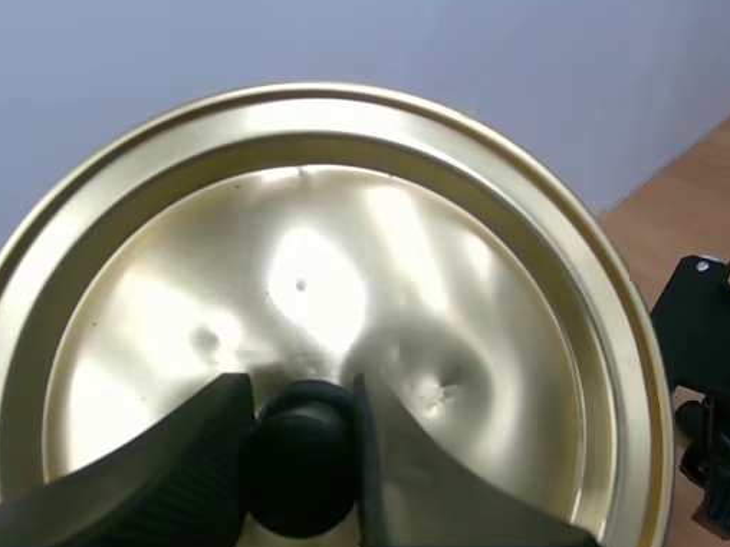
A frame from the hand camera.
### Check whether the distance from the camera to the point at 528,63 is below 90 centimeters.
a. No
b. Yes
b

